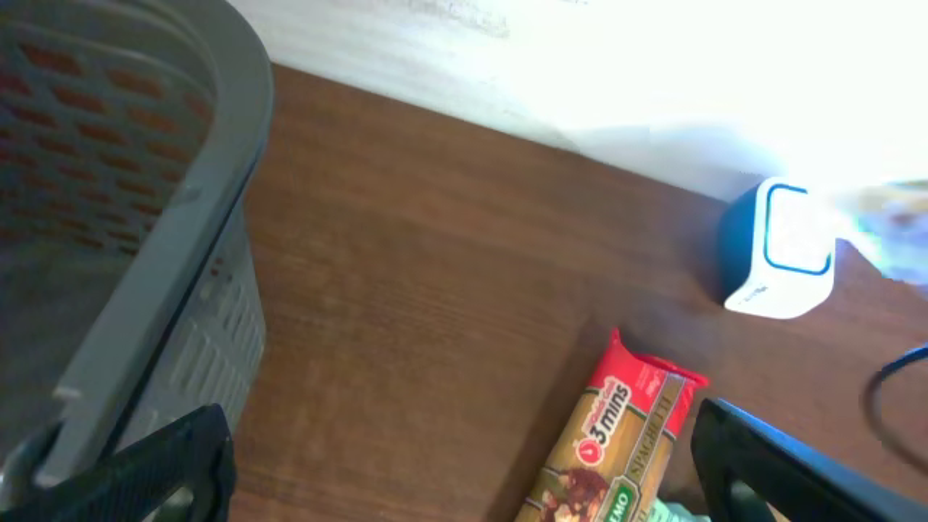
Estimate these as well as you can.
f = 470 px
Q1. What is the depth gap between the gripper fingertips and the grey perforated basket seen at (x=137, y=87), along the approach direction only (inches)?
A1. 6.6

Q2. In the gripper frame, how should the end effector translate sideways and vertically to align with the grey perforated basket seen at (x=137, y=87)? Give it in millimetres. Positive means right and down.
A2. -158, -49

